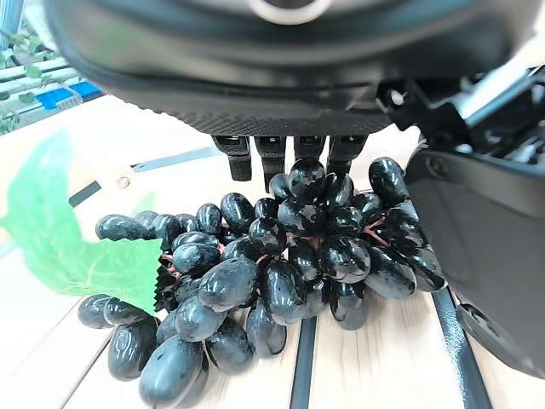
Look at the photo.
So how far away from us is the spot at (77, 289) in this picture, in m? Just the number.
0.128
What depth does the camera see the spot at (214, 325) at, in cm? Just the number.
10.1
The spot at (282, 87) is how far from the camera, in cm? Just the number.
5.6
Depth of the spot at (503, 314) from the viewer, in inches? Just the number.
3.2
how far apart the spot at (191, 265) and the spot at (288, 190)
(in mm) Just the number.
64
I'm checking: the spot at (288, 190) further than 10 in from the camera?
No.
